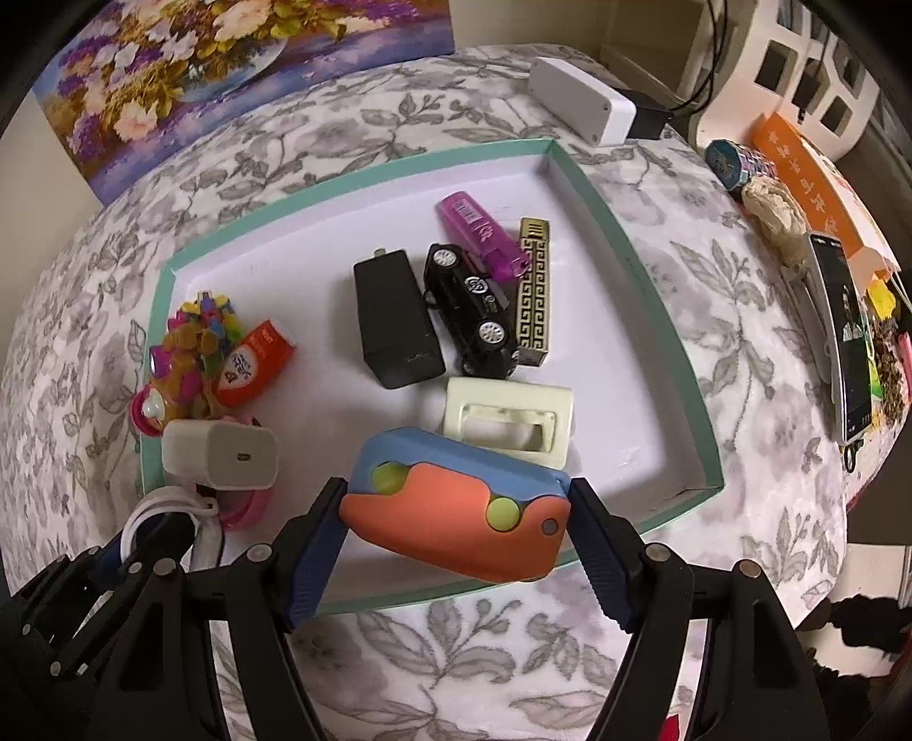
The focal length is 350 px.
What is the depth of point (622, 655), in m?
0.13
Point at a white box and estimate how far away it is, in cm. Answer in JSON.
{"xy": [581, 105], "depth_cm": 19.8}
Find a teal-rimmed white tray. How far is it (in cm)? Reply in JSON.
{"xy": [608, 313], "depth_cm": 17.3}
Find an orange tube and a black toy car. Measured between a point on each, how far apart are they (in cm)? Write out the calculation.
Orange tube: at (253, 365), depth ≈ 15.6 cm
Black toy car: at (469, 308), depth ≈ 14.3 cm
Gap across the image ≈ 11.0 cm
Depth gap = 15.6 − 14.3 = 1.3 cm
Total distance = √(gap across the image² + depth gap²) = √(11.0² + 1.3²) = 11.1 cm
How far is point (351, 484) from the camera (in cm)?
10.5
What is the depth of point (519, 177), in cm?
20.4
